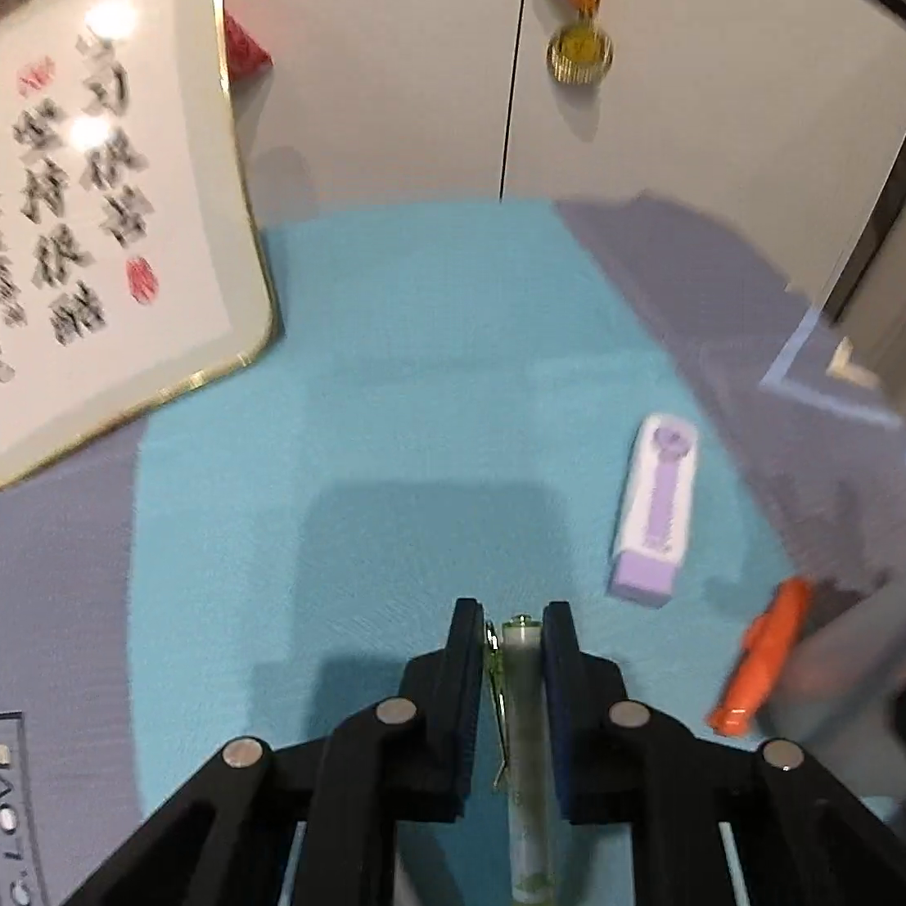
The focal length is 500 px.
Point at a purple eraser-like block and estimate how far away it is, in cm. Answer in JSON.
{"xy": [656, 513], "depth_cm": 17.0}
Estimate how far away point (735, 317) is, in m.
0.270
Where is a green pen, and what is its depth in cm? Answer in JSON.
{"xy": [527, 775], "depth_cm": 10.7}
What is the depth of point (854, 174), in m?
0.462
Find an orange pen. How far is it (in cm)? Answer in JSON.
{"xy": [763, 660], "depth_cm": 14.8}
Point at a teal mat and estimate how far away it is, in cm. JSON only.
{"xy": [394, 415], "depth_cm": 19.9}
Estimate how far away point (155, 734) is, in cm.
11.8
